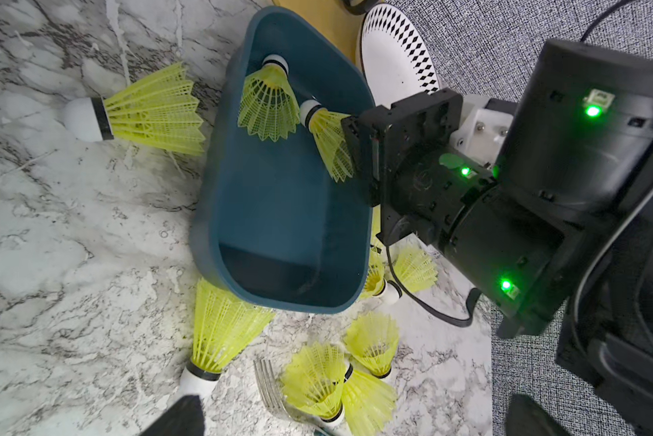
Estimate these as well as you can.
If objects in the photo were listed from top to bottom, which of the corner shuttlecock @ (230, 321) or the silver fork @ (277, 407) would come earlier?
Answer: the corner shuttlecock
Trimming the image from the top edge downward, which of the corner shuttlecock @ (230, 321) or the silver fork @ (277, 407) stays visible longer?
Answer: the silver fork
